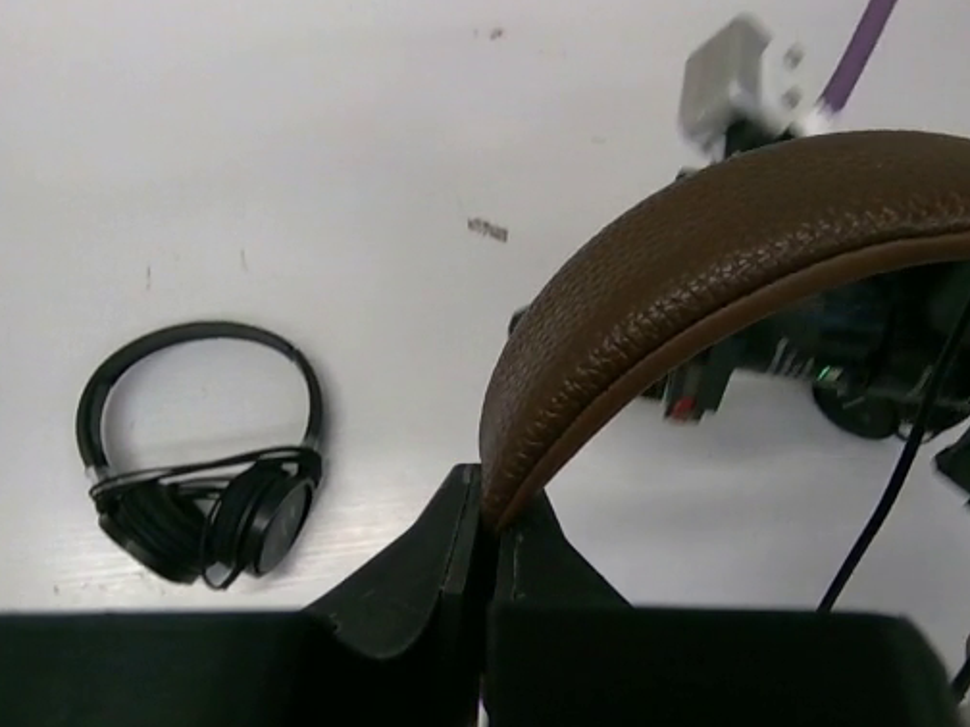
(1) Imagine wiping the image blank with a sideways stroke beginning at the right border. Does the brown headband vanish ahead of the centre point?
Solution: yes
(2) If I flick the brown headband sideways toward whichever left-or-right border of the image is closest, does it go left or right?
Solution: right
